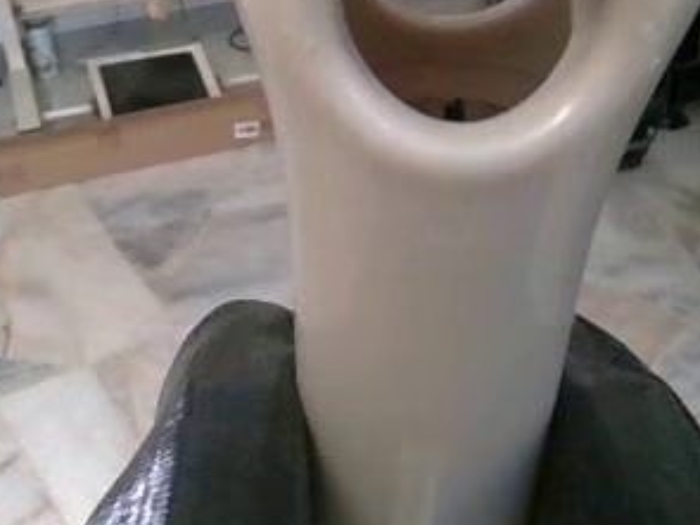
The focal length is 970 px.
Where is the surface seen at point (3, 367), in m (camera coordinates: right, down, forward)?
(-0.473, 0.143, 1.312)

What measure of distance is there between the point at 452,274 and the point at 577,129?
0.040 ft

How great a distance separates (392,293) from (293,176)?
0.034 ft

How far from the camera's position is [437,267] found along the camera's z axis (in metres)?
0.063

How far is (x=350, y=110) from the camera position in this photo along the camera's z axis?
2.35 inches

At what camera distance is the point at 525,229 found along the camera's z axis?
0.063m

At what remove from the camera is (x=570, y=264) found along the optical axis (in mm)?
68

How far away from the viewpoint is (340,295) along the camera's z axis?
67 millimetres

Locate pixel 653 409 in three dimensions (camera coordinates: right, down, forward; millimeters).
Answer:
(23, 11, 73)

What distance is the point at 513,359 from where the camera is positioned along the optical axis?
0.069 m

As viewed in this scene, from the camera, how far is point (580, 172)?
0.207 feet

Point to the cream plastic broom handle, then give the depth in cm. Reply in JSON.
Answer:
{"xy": [433, 312], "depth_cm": 6.5}

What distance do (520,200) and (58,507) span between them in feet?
3.719

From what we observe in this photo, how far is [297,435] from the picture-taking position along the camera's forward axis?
73 mm
